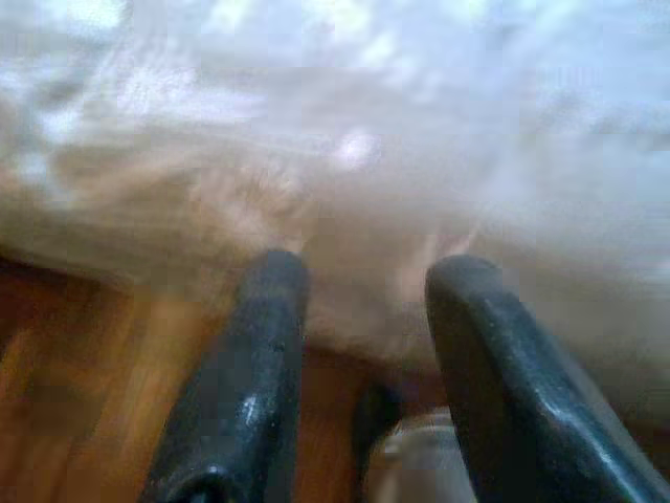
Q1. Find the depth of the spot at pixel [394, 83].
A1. 0.276 metres.

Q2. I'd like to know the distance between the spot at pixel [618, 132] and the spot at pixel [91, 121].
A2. 0.347 metres.

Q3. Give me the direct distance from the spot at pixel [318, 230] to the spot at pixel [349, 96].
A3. 0.089 metres.

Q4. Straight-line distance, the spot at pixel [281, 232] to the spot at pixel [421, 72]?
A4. 0.141 metres.

